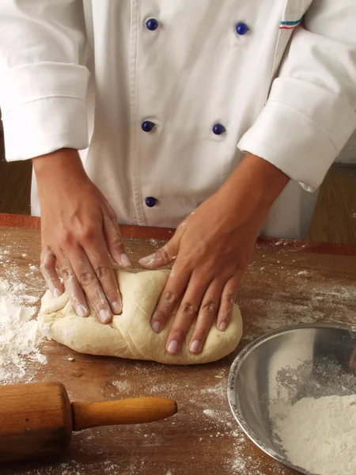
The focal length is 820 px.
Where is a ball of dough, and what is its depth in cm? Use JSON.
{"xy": [132, 325], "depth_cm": 105.1}
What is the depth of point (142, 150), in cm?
122.2
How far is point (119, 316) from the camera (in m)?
1.063
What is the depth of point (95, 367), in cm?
106.0
